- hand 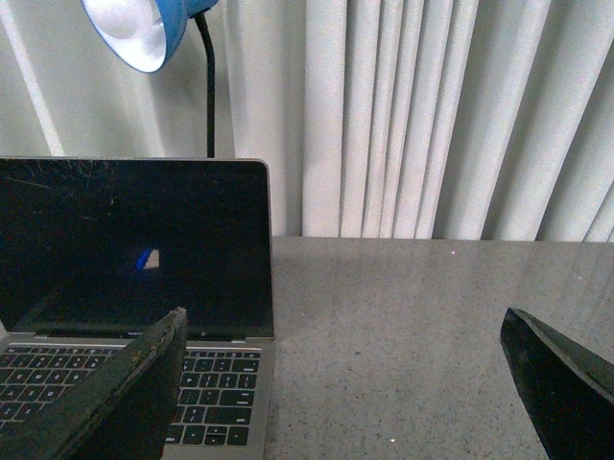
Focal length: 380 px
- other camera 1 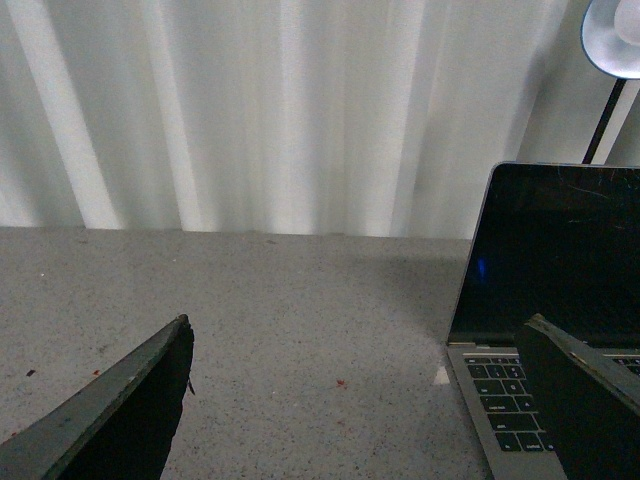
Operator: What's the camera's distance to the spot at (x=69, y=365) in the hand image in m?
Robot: 0.399
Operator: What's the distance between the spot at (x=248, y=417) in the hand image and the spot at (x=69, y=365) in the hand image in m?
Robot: 0.206
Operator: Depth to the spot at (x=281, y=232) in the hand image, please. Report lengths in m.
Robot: 0.651
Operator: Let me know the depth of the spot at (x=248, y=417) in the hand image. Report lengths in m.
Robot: 0.347
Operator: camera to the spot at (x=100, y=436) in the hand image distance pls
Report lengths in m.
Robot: 0.065
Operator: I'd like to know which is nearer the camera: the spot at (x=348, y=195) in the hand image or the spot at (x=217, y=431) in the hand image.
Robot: spot at (x=217, y=431) in the hand image
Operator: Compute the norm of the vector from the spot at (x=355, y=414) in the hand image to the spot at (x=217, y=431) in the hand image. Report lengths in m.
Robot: 0.127
